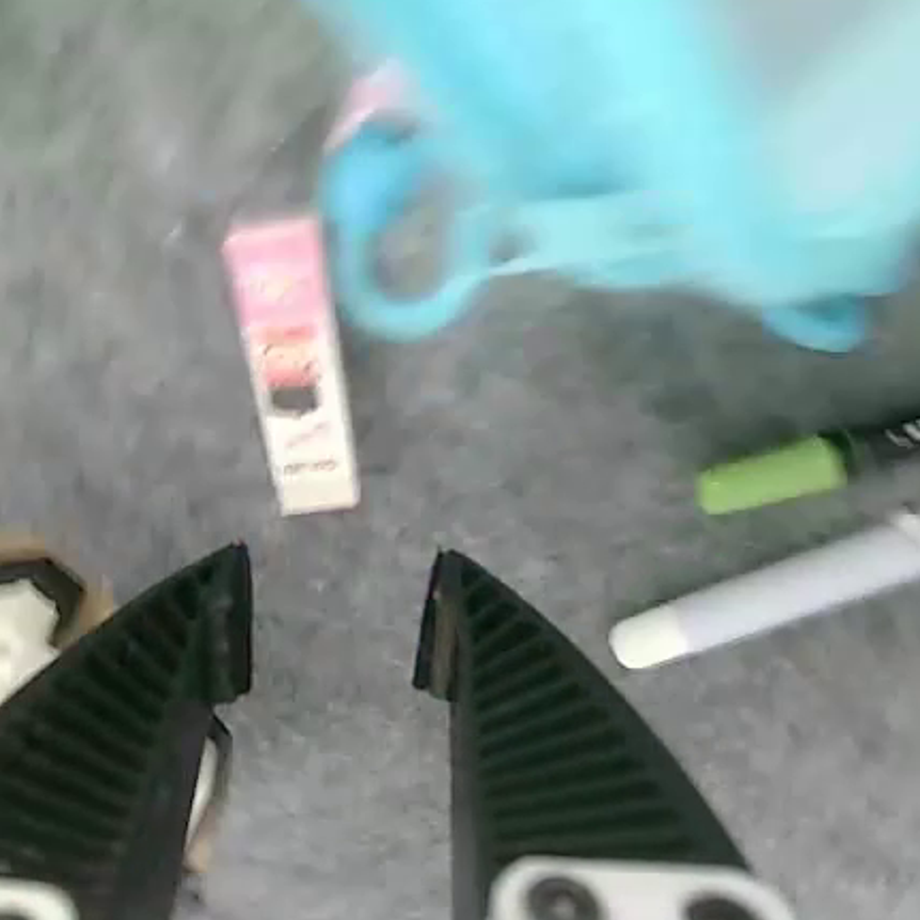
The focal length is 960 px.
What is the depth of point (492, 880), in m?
0.079
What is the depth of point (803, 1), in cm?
15.2
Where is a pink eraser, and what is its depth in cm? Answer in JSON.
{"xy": [291, 366], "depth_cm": 18.0}
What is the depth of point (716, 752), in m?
0.236
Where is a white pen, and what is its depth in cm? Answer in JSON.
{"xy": [799, 596], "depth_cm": 20.1}
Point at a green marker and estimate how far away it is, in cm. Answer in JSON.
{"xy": [852, 451], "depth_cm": 18.8}
